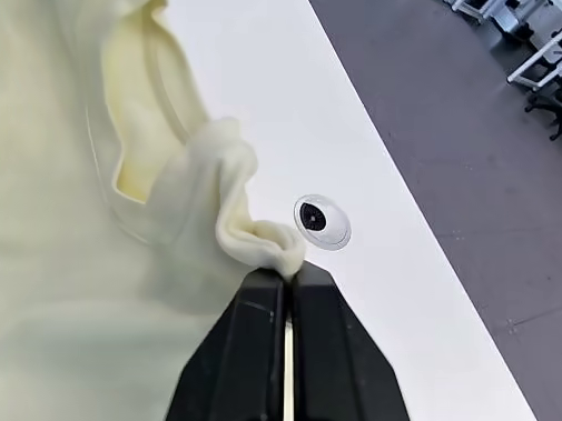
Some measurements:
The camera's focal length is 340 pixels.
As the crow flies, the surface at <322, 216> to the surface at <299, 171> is 0.051 metres.
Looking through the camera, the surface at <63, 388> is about 0.158 metres away.
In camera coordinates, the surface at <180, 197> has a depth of 0.108 metres.
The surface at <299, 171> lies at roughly 0.332 metres from the camera.
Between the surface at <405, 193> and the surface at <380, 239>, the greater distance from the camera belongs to the surface at <405, 193>.
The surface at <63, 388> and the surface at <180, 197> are 0.126 metres apart.
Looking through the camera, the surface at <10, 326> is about 0.160 metres away.
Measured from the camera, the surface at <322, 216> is 0.311 metres away.
